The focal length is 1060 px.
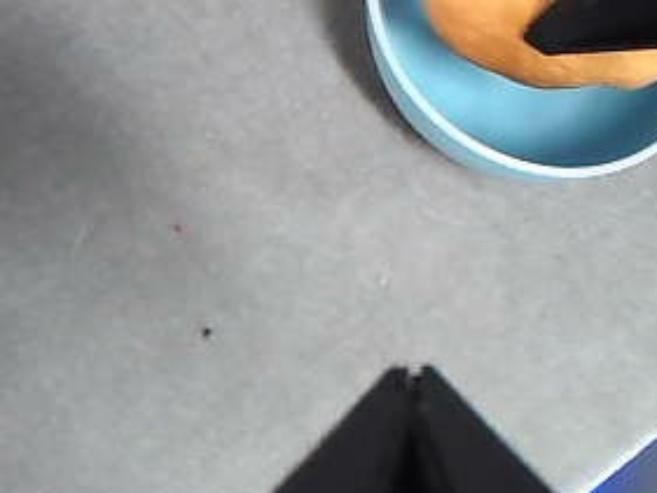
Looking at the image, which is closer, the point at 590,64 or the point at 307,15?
the point at 590,64

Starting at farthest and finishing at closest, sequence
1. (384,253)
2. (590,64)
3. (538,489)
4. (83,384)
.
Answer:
(384,253) > (83,384) > (590,64) > (538,489)

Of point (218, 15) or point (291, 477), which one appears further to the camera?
point (218, 15)

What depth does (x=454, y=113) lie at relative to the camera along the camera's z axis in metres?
0.370

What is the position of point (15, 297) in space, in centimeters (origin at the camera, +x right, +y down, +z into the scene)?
(-9.6, 1.6, 33.9)

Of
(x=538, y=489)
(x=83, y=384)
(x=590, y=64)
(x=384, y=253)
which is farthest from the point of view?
(x=384, y=253)

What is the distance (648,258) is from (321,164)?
12.2 cm

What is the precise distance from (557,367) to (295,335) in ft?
0.296

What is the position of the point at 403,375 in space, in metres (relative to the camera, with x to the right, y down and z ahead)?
(0.009, 0.016, 0.129)

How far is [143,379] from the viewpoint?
1.110ft

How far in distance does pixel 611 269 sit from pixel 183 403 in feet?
0.506

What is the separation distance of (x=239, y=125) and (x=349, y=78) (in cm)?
4.3

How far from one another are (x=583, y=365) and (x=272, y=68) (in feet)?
0.489

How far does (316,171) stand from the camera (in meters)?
0.364

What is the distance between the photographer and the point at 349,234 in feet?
1.182

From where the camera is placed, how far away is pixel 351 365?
1.145 ft

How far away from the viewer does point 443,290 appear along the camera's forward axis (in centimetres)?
36.0

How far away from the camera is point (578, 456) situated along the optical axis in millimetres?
353

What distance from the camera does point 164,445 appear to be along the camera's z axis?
0.335m

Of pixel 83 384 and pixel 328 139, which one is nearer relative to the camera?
pixel 83 384

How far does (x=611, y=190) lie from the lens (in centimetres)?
37.9

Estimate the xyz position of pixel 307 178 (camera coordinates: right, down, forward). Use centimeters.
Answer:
(-0.7, -2.3, 36.3)

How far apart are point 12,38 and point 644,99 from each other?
0.212 meters
